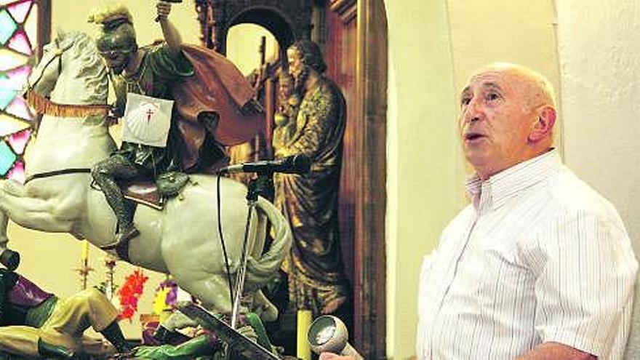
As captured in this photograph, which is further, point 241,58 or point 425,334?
point 241,58

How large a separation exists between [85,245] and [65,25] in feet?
11.5

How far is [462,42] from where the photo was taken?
4480mm

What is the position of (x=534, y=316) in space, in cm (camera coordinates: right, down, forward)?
(43, 28, 228)

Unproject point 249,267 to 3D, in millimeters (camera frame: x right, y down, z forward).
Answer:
(-342, 421, 5449)

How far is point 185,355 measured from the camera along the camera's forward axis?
4980 millimetres

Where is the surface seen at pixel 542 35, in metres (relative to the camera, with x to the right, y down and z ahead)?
(0.85, -0.55, 4.30)

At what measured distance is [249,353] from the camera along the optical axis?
2432 mm

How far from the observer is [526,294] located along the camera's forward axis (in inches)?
90.2

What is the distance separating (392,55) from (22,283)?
216 cm

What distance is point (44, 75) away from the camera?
6.05 metres

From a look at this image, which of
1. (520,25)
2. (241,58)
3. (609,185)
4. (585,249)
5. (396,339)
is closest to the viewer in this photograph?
(585,249)

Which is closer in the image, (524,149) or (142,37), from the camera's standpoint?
(524,149)

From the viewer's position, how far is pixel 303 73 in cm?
686

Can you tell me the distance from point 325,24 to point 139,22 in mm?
3544

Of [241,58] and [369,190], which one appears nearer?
[369,190]

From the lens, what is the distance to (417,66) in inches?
225

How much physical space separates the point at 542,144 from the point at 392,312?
3560mm

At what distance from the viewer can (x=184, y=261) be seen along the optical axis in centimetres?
551

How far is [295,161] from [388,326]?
111 inches

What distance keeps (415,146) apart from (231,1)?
2091mm

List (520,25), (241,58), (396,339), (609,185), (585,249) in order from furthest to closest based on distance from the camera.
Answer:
1. (241,58)
2. (396,339)
3. (520,25)
4. (609,185)
5. (585,249)

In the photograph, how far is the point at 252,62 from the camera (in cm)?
968
